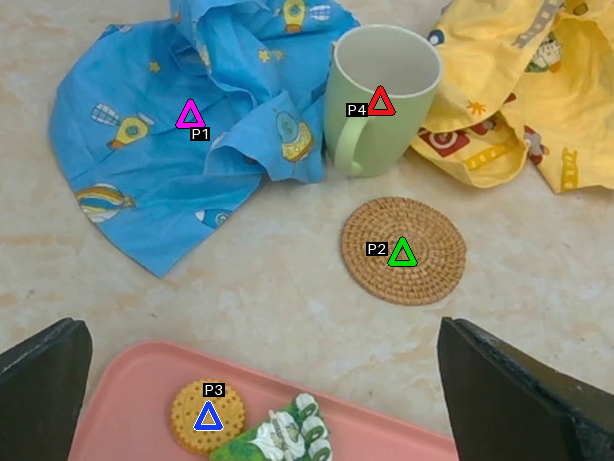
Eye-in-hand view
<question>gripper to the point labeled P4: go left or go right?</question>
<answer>Right</answer>
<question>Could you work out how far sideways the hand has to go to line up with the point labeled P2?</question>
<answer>109 mm right</answer>
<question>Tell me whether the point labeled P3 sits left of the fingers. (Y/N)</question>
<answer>Y</answer>
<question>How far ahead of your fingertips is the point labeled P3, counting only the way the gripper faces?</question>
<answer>91 mm</answer>
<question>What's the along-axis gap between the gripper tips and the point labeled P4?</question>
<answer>282 mm</answer>
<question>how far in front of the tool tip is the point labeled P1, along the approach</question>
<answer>349 mm</answer>
